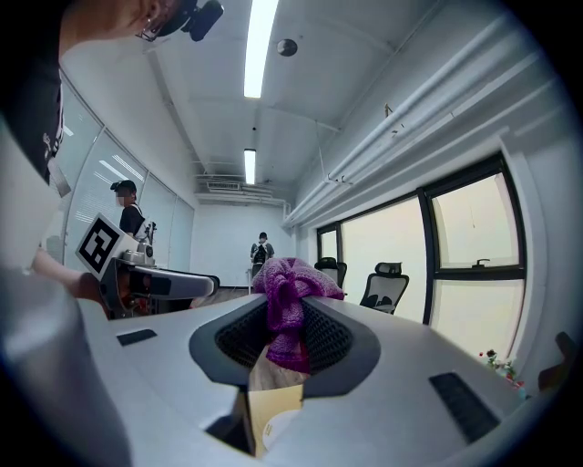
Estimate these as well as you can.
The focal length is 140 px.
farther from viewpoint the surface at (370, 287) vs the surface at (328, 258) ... The surface at (328, 258)
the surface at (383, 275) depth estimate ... 1.35 meters
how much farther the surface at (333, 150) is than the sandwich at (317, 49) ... No sandwich in view
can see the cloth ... True
